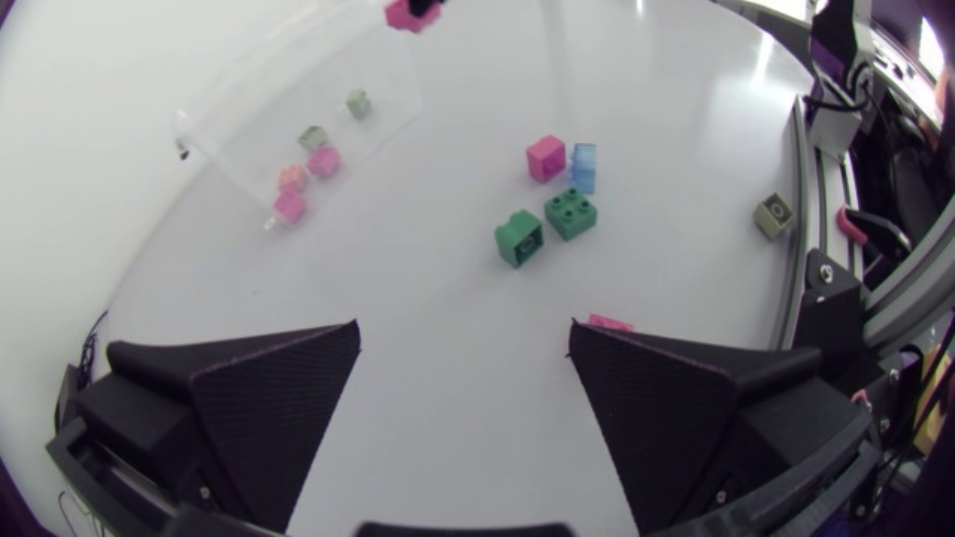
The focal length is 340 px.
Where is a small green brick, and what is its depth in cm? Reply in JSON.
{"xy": [569, 209], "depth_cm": 25.1}
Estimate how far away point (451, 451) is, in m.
0.197
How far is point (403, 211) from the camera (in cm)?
32.5
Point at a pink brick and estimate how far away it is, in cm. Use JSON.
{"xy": [548, 151], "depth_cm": 28.1}
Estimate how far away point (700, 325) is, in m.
0.196
